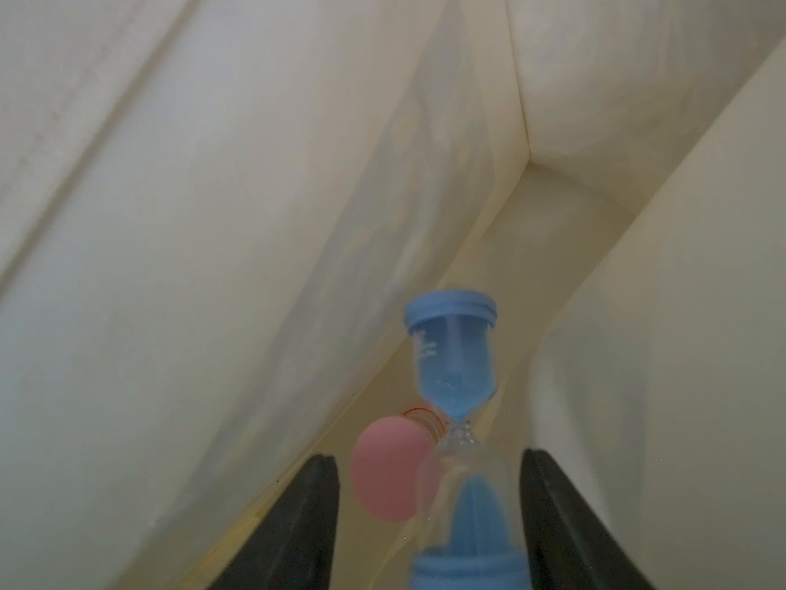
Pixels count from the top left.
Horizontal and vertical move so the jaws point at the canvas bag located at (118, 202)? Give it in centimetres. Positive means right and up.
[-7.6, 5.4]

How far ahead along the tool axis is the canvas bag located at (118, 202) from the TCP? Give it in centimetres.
2.7

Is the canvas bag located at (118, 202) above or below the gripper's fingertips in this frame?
above

